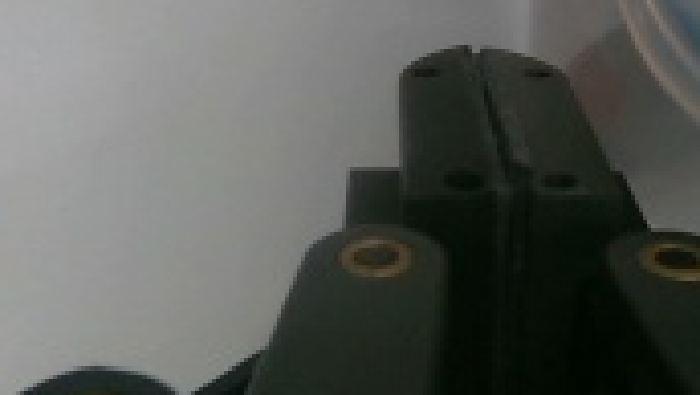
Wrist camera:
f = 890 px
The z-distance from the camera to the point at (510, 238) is 8.4cm.
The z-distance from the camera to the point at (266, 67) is 11.8cm.
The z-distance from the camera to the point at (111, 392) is 6.6cm.
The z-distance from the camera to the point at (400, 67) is 12.2cm.
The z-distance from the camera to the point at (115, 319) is 11.2cm.
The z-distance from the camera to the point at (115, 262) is 11.3cm.
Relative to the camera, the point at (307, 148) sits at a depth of 11.6cm.
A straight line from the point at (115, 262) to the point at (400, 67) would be 4.5cm long.
